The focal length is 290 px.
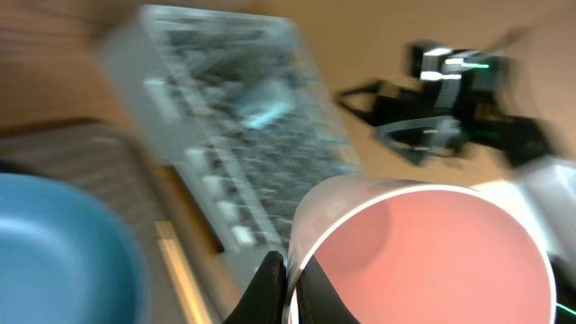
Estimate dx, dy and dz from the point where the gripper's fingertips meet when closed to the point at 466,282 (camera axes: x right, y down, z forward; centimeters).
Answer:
(6.7, 1.1, 1.3)

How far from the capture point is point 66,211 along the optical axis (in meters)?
0.251

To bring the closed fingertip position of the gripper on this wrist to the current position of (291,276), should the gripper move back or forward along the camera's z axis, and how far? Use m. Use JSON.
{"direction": "back", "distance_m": 0.021}

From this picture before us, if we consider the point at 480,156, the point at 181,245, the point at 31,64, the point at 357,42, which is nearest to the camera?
the point at 31,64

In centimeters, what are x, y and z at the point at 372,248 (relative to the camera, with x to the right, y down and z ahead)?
(4.2, 4.4, 14.8)

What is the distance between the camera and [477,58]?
36.7 centimetres

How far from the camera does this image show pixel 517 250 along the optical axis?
0.293 feet

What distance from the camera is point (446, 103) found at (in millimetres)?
364

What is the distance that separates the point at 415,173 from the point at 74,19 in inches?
34.60

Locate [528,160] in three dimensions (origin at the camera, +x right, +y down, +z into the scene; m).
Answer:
(0.298, -0.002, 0.361)

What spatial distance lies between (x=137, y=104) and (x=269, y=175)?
0.282 meters

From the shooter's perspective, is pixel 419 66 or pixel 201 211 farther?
pixel 201 211

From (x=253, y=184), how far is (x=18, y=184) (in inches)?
13.29

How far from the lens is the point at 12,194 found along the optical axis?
8.83 inches

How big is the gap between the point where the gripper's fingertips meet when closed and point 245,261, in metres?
0.339

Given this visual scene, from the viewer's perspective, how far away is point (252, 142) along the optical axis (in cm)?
56.9

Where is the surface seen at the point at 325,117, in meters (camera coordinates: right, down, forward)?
(0.096, -0.122, 0.793)

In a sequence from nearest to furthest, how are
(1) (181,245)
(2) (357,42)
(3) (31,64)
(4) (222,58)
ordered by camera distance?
(3) (31,64), (1) (181,245), (4) (222,58), (2) (357,42)

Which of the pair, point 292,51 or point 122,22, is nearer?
point 122,22

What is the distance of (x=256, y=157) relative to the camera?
56.5 cm

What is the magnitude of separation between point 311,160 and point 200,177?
15.56 inches

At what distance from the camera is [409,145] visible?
0.334 metres

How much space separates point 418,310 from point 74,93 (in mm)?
385

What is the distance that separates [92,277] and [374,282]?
10.37 inches

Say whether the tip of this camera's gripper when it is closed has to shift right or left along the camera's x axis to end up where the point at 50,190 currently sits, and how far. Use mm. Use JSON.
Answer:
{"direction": "left", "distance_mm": 195}

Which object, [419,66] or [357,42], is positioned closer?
[419,66]

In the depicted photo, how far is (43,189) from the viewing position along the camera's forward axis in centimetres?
23.4
